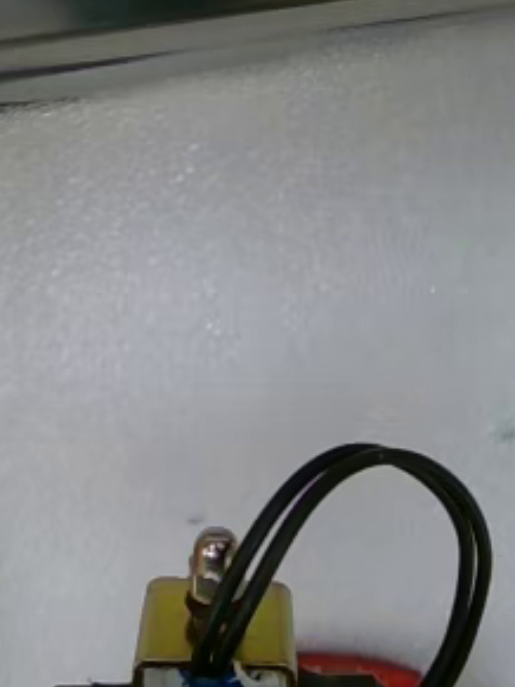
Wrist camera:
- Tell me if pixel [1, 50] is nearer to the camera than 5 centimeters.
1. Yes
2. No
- 2
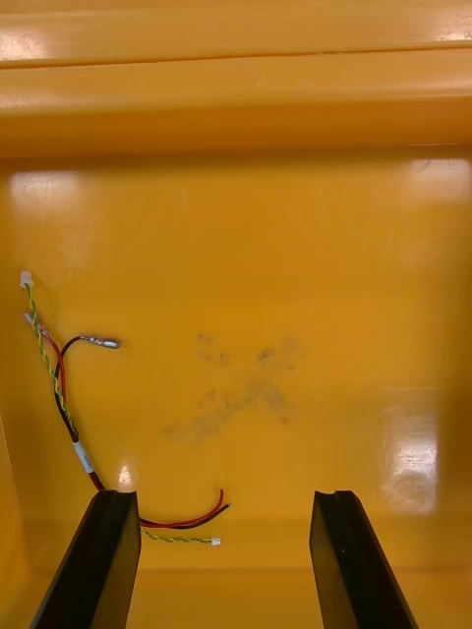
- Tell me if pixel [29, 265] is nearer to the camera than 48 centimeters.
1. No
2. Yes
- 2
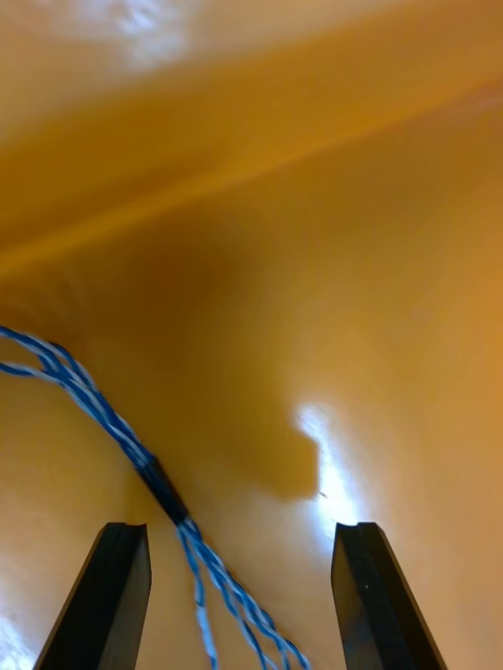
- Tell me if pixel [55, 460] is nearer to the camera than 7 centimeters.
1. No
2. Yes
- 1
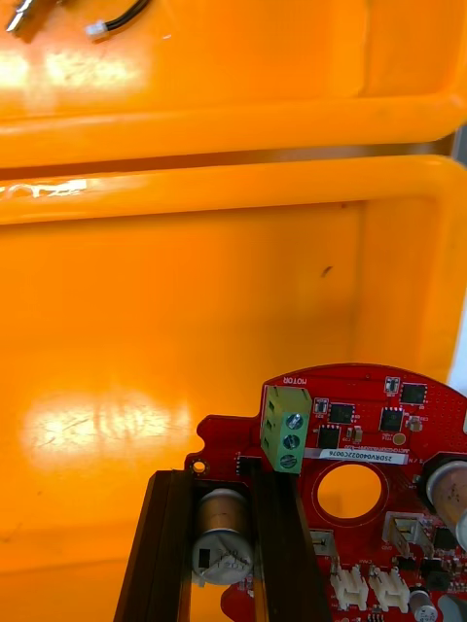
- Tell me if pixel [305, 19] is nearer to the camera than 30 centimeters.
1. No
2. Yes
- 2
